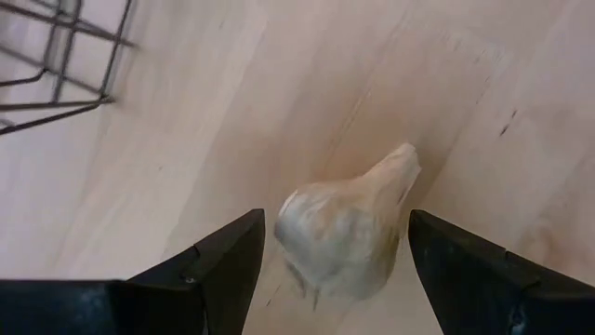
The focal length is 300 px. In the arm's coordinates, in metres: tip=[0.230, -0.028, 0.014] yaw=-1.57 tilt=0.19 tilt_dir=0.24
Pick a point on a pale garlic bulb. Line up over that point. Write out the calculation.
Pale garlic bulb: pixel (344, 228)
Where the gripper would land: (328, 223)
Offset right in the picture ~ 0.005 m
Offset up in the picture ~ 0.001 m
Picture right, in the arm's axes = (cos(yaw), sin(yaw)) = (cos(-1.57), sin(-1.57)) = (0.001, -1.000)
Picture up, in the arm's axes = (-sin(yaw), cos(yaw)) = (1.000, 0.001)
Move = offset right * picture right + offset up * picture up = 0.005 * (0.001, -1.000) + 0.001 * (1.000, 0.001) = (0.001, -0.005) m
New position = tip + move = (0.230, -0.028) + (0.001, -0.005) = (0.231, -0.033) m
Length of the move = sqrt(0.001**2 + (-0.005)**2) = 0.005 m
Lined up before the move (within 0.02 m)? 0.005 < 0.02, so yes
